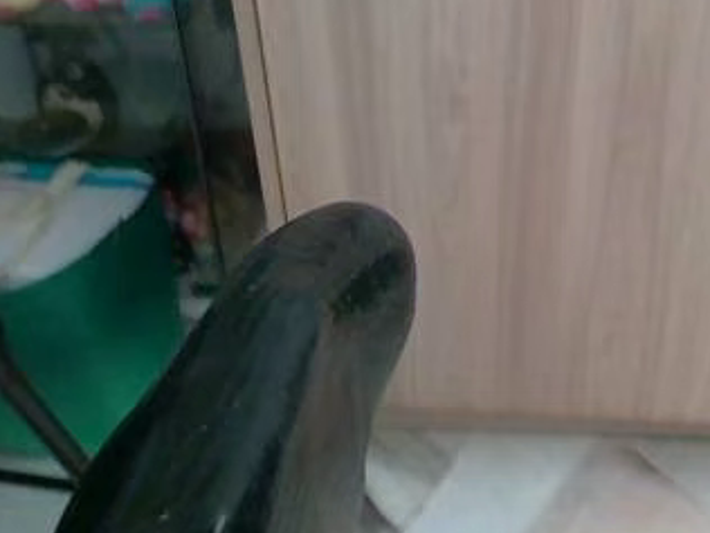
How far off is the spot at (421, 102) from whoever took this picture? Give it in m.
I'd estimate 0.746 m.
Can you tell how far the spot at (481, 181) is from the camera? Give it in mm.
I'd estimate 788 mm.
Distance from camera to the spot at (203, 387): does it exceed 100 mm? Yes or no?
no
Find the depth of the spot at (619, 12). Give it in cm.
Around 66.8 cm.
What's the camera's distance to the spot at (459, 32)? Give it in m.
0.699 m, roughly.
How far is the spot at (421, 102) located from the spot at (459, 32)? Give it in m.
Close to 0.072 m.
